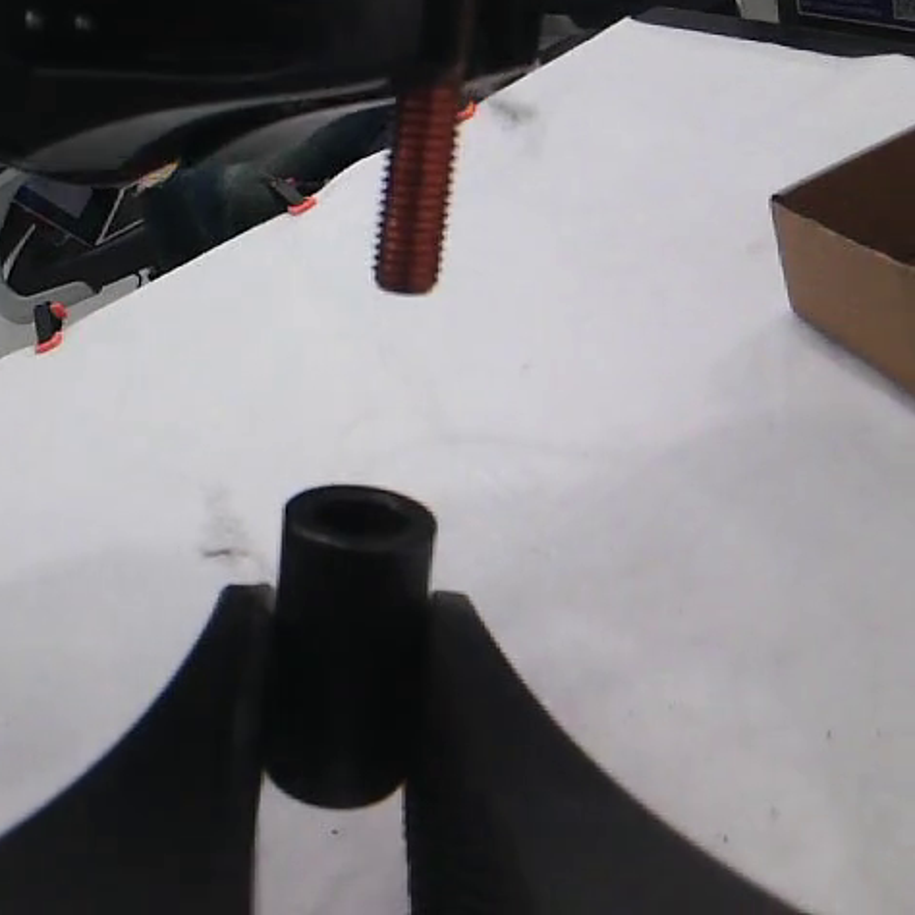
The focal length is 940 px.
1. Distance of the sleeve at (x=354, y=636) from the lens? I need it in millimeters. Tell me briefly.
103mm or so.
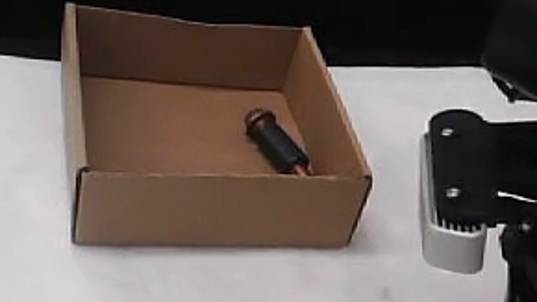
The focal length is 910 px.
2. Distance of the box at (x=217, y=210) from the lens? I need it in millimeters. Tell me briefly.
464mm or so.
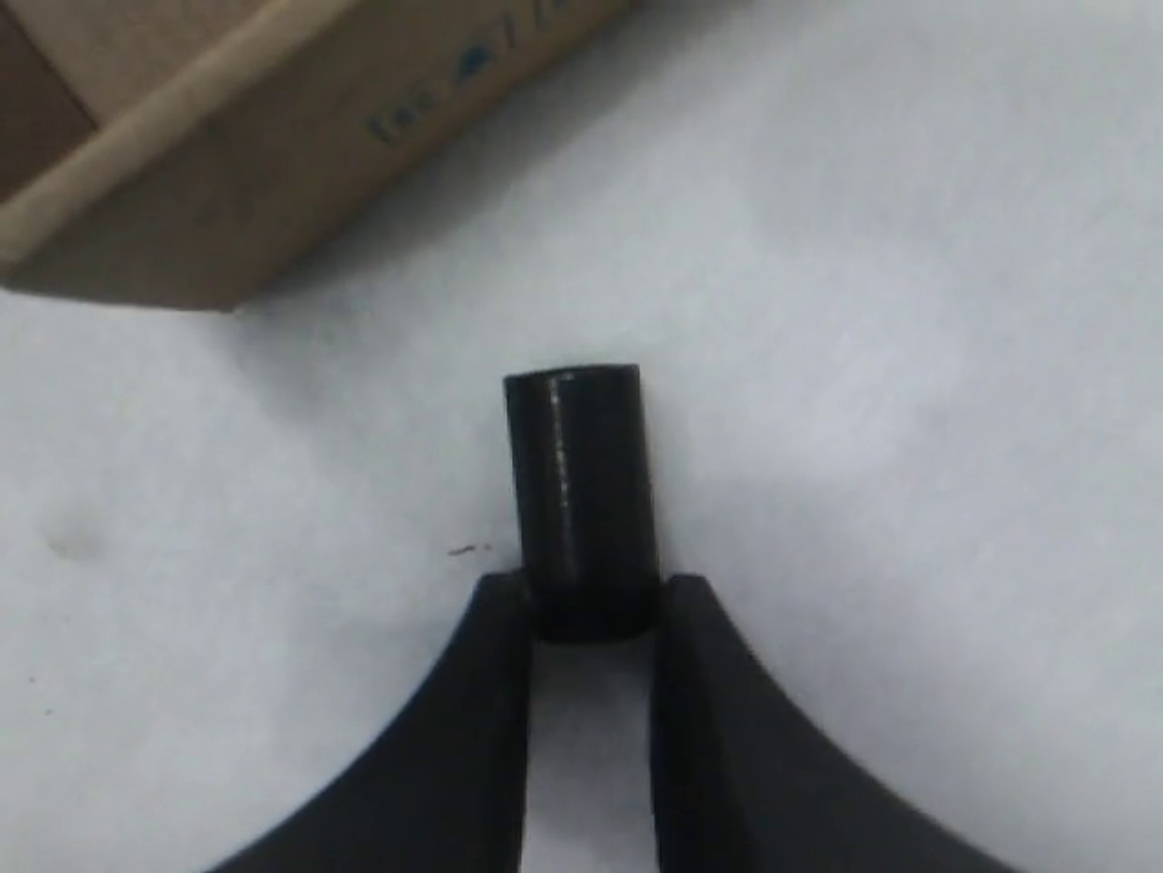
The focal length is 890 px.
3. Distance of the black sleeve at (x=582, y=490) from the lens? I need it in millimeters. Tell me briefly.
110mm or so.
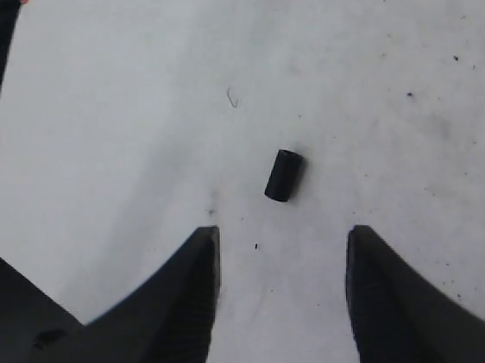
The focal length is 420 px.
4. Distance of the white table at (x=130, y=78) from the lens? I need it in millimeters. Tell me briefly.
418mm or so.
